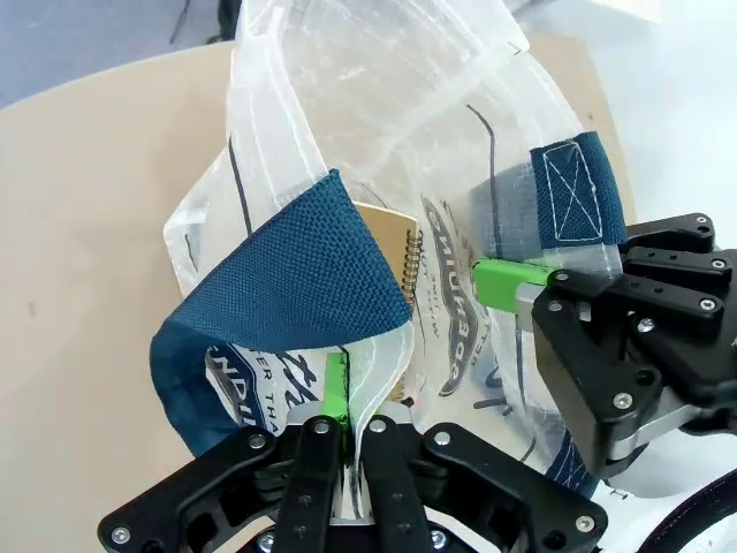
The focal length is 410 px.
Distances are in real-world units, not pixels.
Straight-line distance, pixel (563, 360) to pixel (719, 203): 830 mm.
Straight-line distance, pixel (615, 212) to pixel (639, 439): 79 mm.
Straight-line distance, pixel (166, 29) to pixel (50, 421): 1166 mm.
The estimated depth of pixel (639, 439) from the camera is 80 mm.
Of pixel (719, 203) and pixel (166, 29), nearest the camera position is pixel (719, 203).
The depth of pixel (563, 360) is 102 mm.
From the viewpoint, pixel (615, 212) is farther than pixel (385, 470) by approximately 30 mm.
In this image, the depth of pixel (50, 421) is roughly 282 mm.
